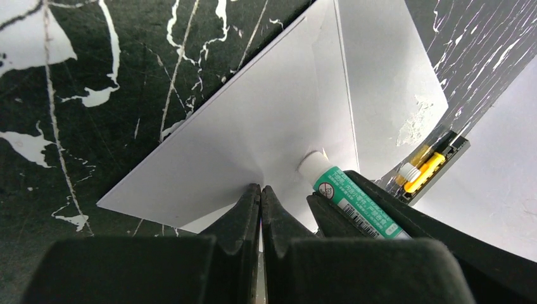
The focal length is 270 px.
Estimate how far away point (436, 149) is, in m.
0.45
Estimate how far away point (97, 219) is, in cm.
9.6
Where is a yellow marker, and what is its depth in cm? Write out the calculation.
Location: (437, 159)
Edges: (407, 191), (441, 154)
Apparent size = √((441 - 407)² + (191 - 154)²) = 50 px
Actual size ≈ 8.2 cm
Depth = focal length × actual size / apparent size = 270 × 8.2 / 50 = 44.3 cm
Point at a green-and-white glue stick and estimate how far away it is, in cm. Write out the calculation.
Location: (330, 182)
Edges: (345, 212), (362, 191)
Apparent size = √((362 - 345)² + (212 - 191)²) = 27 px
Actual size ≈ 1.5 cm
Depth = focal length × actual size / apparent size = 270 × 1.5 / 27 = 15.0 cm
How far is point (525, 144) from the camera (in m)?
0.54
